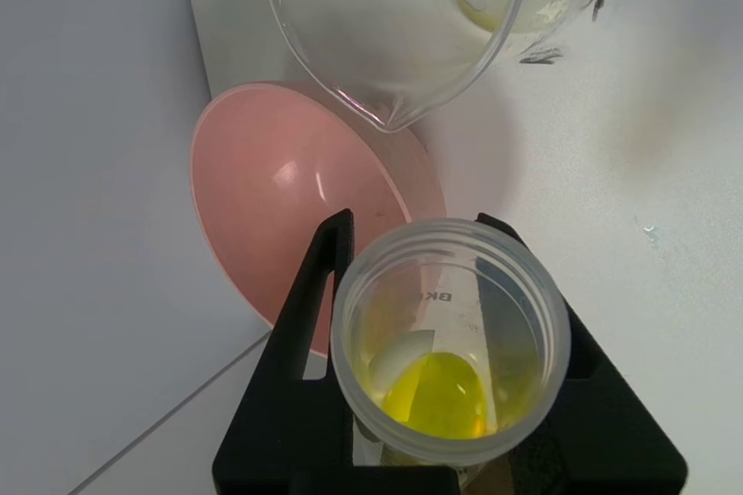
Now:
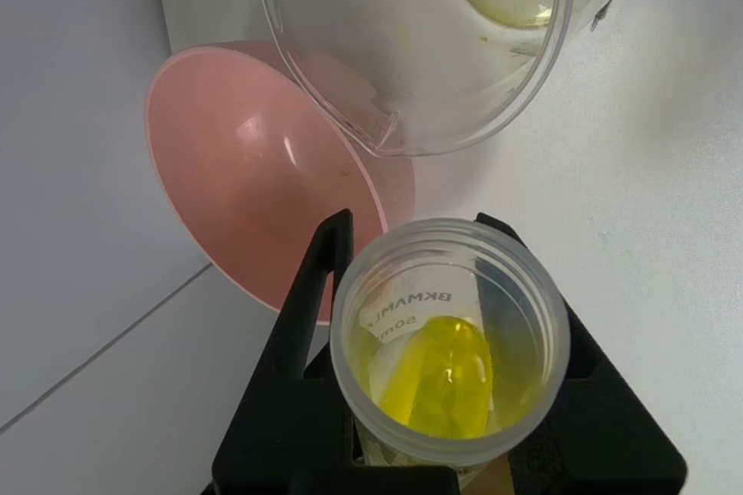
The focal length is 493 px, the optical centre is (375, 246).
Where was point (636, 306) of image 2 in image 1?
[706, 307]
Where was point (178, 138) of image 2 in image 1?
[221, 191]
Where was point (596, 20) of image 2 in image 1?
[596, 10]
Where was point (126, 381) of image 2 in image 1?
[182, 460]
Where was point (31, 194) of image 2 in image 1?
[93, 258]
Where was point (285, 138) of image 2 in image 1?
[321, 184]
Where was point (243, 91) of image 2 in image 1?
[279, 142]
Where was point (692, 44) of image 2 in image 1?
[696, 10]
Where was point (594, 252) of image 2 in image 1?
[645, 252]
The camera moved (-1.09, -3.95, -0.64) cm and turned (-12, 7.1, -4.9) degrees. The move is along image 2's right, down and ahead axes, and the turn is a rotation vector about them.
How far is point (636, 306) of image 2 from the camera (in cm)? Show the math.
In image 1: (706, 307)
Lens distortion: small
Corrected for the turn = (706, 307) rotated by (12, -7.1, 4.9) degrees = (620, 226)
Shift in y = 226 − 306 = -80 px
Pixels from centre = 226 − 246 = -20 px
Depth = (focal length × move down − pixels from centre × move ahead) ÷ shift = (493 × (-3.95) − (-20) × (-0.64)) ÷ (-80) = (-1947.35 − 12.8) ÷ (-80) = -1960.15 ÷ (-80) = 24.5 cm
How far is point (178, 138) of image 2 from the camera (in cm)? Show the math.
In image 1: (221, 191)
Lens distortion: small
Corrected for the turn = (221, 191) rotated by (12, -7.1, 4.9) degrees = (151, 59)
Shift in y = 59 − 138 = -79 px
Pixels from centre = 59 − 246 = -187 px
Depth = (focal length × move down − pixels from centre × move ahead) ÷ shift = (493 × (-3.95) − (-187) × (-0.64)) ÷ (-79) = (-1947.35 − 119.68) ÷ (-79) = -2067.03 ÷ (-79) = 26.2 cm
